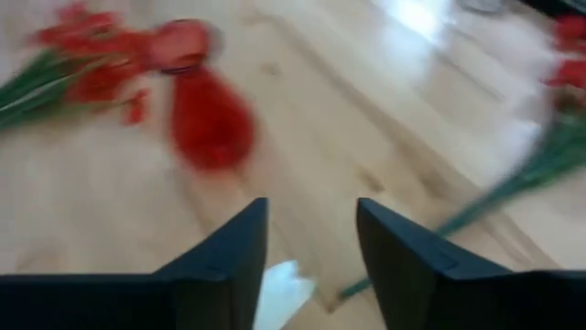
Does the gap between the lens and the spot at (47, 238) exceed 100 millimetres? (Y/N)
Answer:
Y
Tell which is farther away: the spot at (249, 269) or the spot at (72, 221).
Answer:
The spot at (72, 221)
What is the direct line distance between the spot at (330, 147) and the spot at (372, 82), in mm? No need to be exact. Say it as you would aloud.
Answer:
Eighty-two millimetres
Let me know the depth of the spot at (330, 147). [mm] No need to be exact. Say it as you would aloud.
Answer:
Two hundred forty-seven millimetres
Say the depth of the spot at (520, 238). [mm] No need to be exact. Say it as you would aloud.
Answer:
Two hundred eleven millimetres
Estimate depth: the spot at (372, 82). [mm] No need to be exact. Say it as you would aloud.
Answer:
Two hundred seventy-eight millimetres
